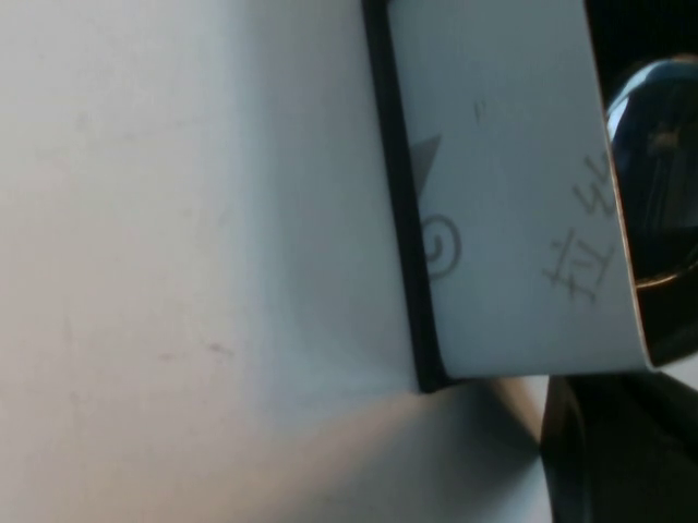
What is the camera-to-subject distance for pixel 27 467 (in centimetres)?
9.2

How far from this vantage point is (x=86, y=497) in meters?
0.096

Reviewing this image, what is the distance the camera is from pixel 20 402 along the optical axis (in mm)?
93

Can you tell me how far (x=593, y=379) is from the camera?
0.100 metres

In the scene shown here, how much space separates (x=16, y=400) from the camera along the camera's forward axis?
93mm

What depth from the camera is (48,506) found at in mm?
93

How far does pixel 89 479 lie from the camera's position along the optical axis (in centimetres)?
9.6
